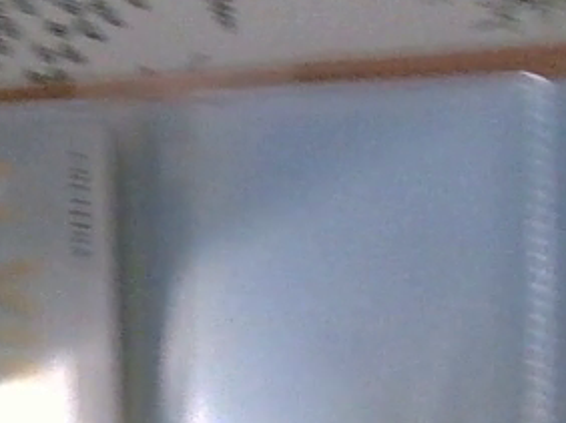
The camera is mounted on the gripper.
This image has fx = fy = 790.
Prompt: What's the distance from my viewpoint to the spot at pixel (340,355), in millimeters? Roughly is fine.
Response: 118

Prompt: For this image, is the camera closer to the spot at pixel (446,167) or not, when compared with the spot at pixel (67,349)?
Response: yes

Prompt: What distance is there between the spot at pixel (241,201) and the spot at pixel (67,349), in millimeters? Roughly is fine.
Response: 42

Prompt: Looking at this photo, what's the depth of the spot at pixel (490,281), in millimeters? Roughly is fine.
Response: 110

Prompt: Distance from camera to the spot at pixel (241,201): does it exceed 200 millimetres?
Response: no

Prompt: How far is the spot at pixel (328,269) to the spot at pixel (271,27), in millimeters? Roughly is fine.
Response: 44

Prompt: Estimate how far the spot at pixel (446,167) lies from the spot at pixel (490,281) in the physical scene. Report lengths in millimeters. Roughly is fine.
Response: 17

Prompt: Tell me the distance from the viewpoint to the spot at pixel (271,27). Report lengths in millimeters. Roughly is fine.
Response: 134

